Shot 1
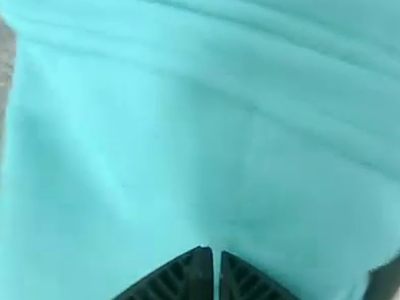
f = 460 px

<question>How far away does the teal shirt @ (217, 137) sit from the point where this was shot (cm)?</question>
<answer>Its depth is about 14.1 centimetres.</answer>
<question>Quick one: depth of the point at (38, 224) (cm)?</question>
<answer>I'd estimate 16.0 centimetres.</answer>
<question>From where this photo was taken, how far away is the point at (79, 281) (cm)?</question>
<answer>Roughly 16.0 centimetres.</answer>
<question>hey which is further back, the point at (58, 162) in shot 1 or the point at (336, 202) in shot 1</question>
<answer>That's the point at (58, 162) in shot 1.</answer>
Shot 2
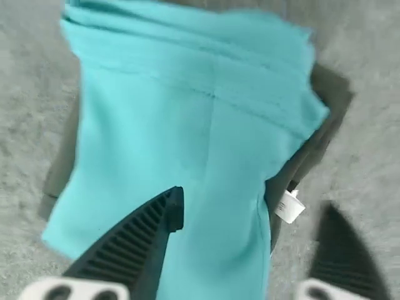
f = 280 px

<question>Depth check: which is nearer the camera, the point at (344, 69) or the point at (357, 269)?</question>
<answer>The point at (357, 269).</answer>
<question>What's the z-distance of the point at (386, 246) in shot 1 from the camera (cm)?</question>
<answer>13.0 centimetres or so.</answer>
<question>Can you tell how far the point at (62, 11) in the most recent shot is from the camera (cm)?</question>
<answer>I'd say 21.8 centimetres.</answer>
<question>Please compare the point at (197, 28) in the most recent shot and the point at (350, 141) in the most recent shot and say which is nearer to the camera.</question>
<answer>the point at (197, 28) in the most recent shot</answer>
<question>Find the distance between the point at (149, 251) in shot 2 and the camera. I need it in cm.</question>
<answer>9.1 centimetres or so.</answer>
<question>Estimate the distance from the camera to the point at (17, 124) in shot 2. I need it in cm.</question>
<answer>Maybe 23.5 centimetres.</answer>
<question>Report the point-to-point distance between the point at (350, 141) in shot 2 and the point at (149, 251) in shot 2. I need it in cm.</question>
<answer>That's roughly 21.0 centimetres.</answer>
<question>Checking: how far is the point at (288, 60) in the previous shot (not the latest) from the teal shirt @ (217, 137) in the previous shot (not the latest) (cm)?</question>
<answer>Somewhere around 3.1 centimetres.</answer>
